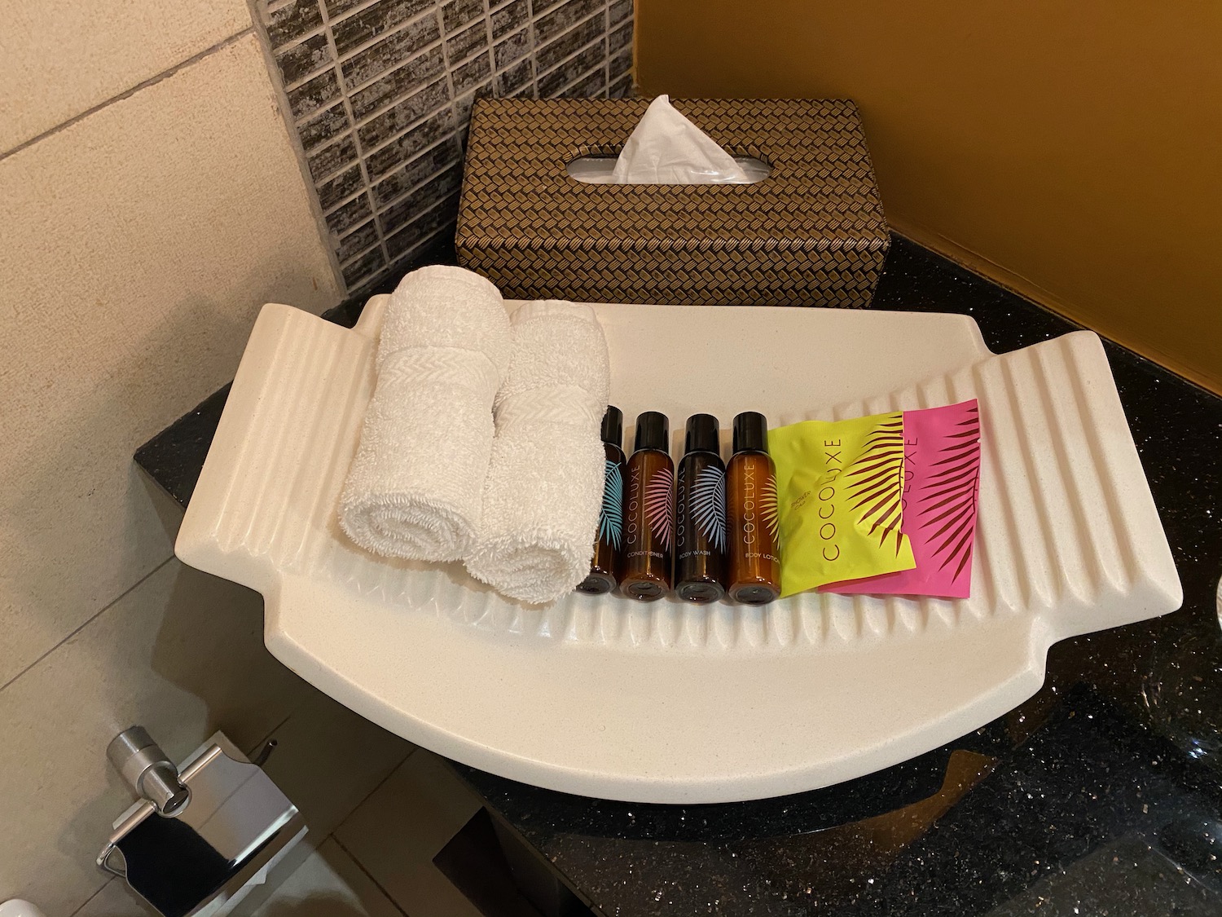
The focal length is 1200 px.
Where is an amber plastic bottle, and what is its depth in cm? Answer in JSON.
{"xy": [753, 513], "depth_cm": 61.3}
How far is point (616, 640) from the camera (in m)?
0.605
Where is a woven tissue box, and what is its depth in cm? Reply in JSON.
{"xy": [672, 220], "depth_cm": 70.5}
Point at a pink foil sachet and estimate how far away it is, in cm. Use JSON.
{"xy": [934, 506], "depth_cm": 59.9}
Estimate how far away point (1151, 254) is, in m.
0.698
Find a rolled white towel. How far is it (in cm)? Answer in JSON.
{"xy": [545, 455], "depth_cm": 56.4}
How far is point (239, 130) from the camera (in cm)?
63.3
